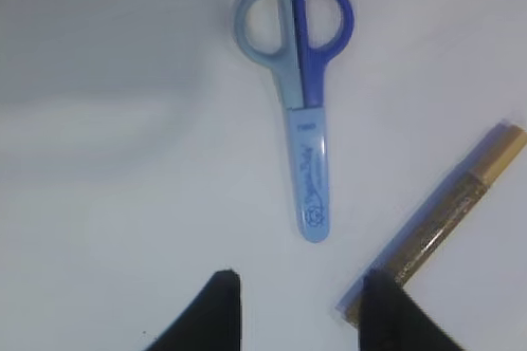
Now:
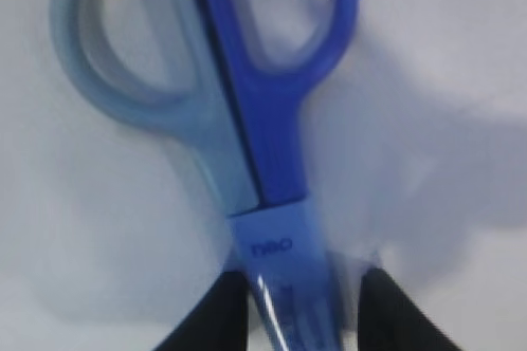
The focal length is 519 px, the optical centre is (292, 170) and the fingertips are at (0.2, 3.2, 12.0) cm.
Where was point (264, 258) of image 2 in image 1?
[301, 132]
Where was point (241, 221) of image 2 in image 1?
[295, 113]
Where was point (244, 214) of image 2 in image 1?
[297, 110]
